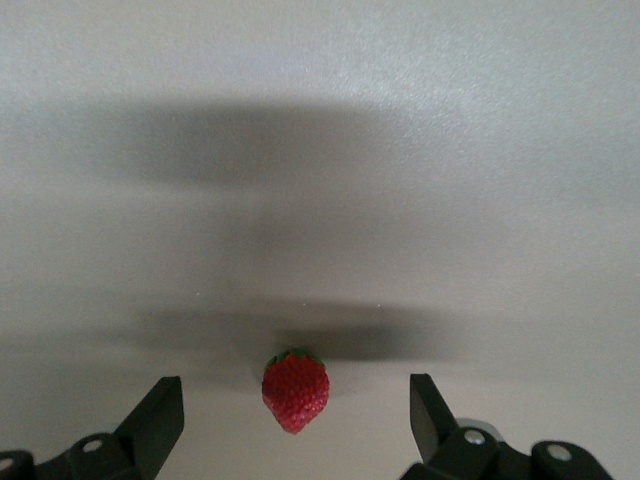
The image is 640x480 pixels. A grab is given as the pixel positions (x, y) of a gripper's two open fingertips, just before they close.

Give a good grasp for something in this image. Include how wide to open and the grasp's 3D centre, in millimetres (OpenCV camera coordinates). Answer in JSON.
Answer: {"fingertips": [[253, 321], [339, 428]], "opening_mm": 73, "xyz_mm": [-12, 65, 185]}

